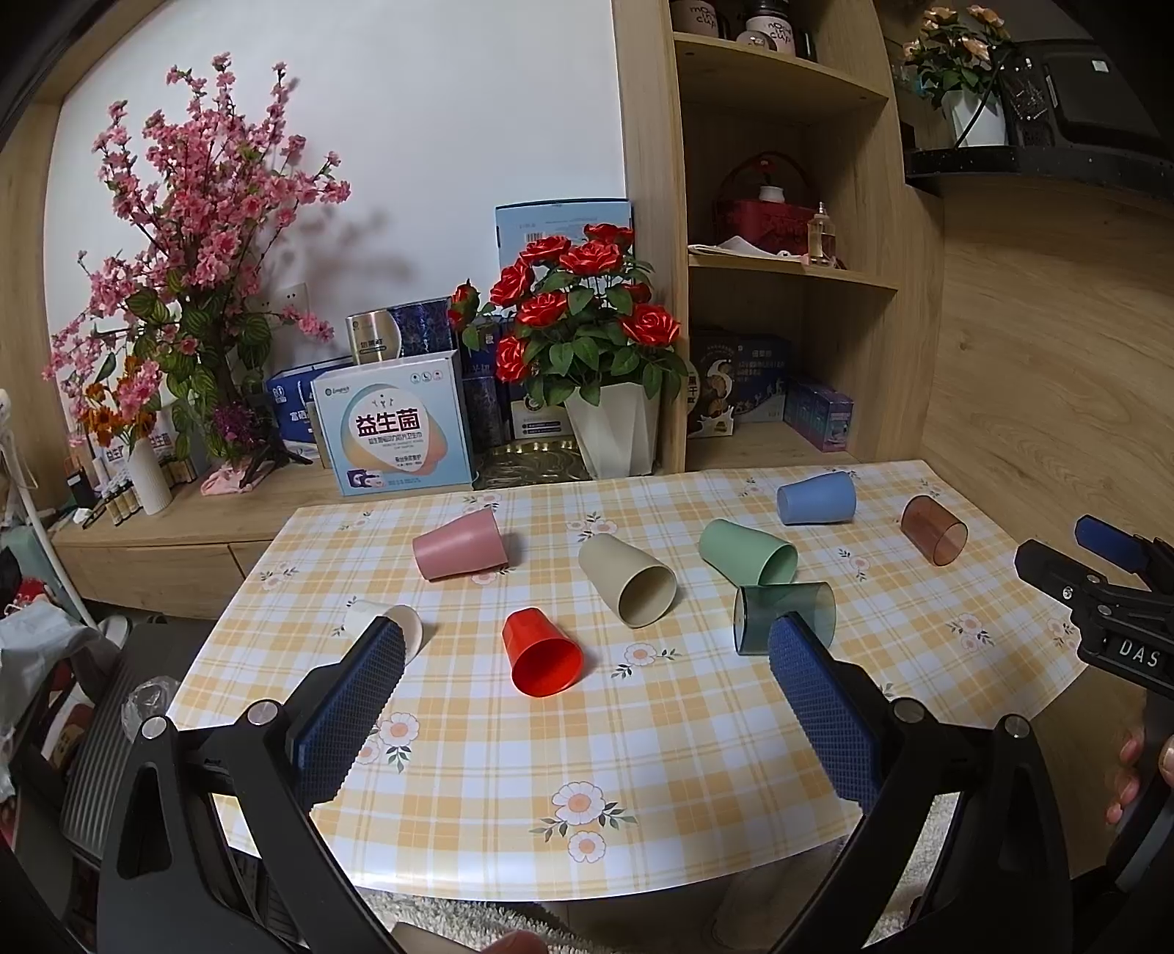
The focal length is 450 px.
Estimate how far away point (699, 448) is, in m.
0.891
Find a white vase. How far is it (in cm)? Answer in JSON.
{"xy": [617, 432], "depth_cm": 71.1}
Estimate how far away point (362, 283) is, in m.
0.872
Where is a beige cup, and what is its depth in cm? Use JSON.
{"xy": [609, 558], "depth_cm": 46.5}
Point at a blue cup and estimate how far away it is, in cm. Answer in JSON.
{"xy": [825, 498], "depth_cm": 56.8}
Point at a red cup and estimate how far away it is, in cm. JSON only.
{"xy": [556, 654], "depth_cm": 40.1}
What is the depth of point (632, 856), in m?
0.238
